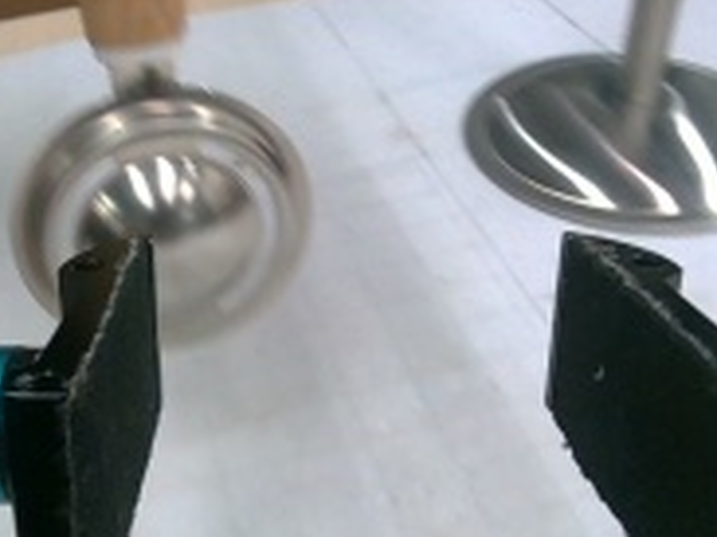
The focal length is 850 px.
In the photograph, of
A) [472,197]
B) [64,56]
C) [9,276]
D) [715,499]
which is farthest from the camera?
[64,56]

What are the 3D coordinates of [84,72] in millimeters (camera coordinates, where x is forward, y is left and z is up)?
(478, 159, 113)

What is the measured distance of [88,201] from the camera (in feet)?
0.63

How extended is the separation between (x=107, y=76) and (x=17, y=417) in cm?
43.6

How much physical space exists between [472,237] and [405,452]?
4.39 inches

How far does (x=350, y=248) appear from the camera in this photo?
0.35 m

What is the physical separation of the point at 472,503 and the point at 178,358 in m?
0.11

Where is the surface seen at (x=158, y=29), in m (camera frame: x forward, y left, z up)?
(0.163, 0.039, 0.047)

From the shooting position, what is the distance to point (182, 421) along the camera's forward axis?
28.2 cm

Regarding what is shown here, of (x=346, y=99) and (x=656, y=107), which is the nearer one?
(x=656, y=107)

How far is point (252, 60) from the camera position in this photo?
0.48 metres

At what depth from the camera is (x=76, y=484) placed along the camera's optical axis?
0.07 m

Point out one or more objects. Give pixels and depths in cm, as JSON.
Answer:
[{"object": "shiny round metal bowl", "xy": [162, 205], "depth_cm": 19.5}]

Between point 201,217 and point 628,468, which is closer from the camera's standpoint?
point 628,468

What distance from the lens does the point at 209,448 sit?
0.27 m

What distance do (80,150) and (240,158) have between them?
0.04 meters

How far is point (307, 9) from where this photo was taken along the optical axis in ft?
1.73

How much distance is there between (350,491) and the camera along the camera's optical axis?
26.0cm
